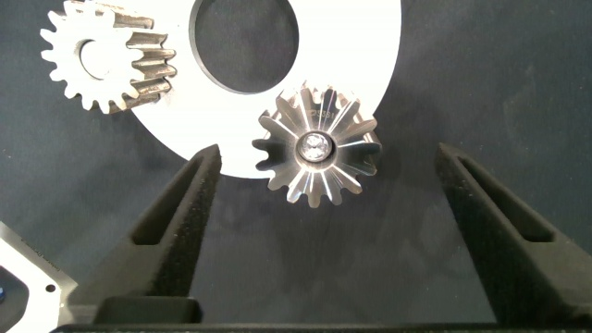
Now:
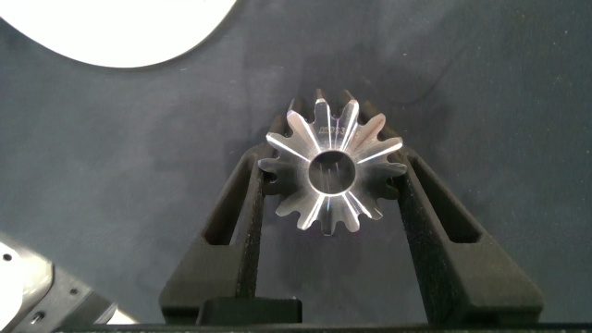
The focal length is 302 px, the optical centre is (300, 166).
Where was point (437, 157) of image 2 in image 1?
hidden
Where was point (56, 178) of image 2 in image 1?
hidden
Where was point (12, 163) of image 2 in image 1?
[101, 225]
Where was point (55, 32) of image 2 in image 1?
[179, 139]
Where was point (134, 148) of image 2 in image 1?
[217, 229]
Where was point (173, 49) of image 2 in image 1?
hidden
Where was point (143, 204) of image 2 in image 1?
[213, 274]
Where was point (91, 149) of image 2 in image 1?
hidden
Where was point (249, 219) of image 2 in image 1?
on the gripper
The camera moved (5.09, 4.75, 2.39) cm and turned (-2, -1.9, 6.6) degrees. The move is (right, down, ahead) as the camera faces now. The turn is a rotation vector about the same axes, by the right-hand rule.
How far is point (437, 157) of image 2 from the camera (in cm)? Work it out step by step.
Match in image 1: hidden, so can't triangulate
Estimated depth ≈ 15.1 cm
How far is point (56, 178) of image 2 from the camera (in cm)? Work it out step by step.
Match in image 1: hidden, so can't triangulate
Estimated depth ≈ 17.7 cm
